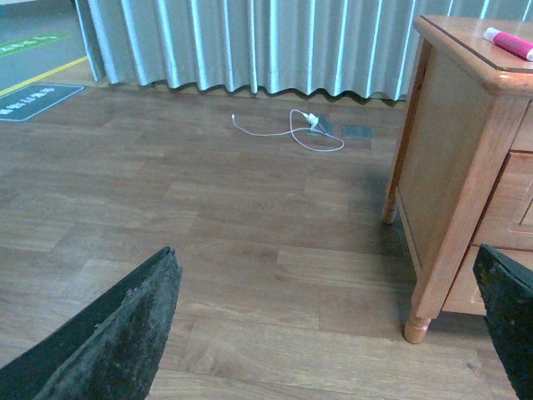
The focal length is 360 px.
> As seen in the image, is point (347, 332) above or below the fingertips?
Below.
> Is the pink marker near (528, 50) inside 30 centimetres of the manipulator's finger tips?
No.
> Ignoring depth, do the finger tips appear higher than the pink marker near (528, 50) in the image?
No.
